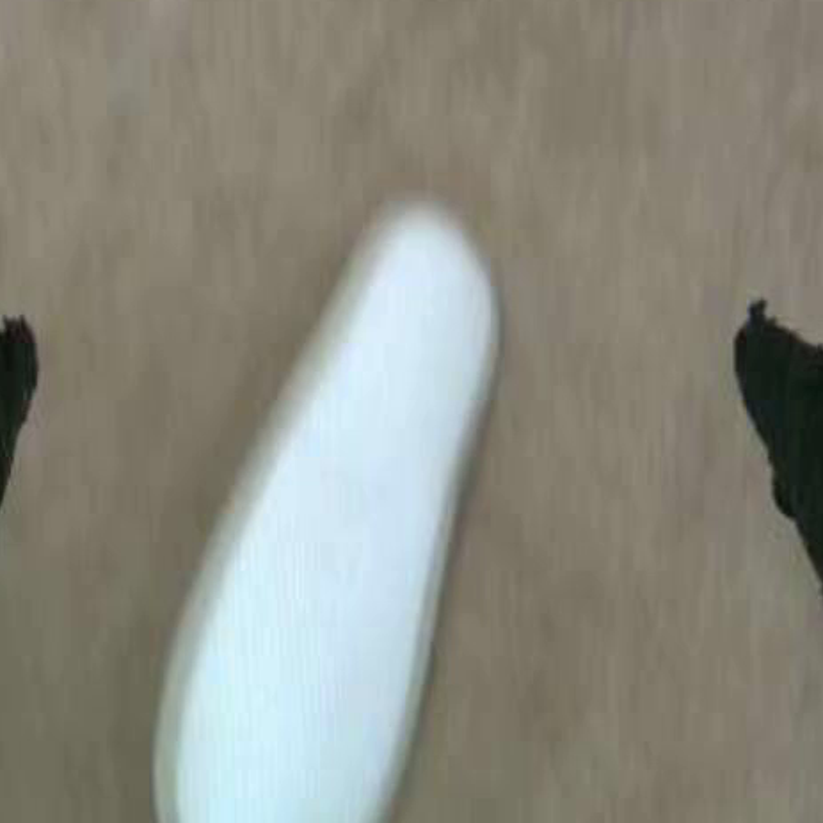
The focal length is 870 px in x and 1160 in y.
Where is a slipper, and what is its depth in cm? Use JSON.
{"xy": [340, 589], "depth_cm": 34.5}
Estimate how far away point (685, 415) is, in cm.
39.1
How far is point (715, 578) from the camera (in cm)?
36.5
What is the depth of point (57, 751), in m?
0.377
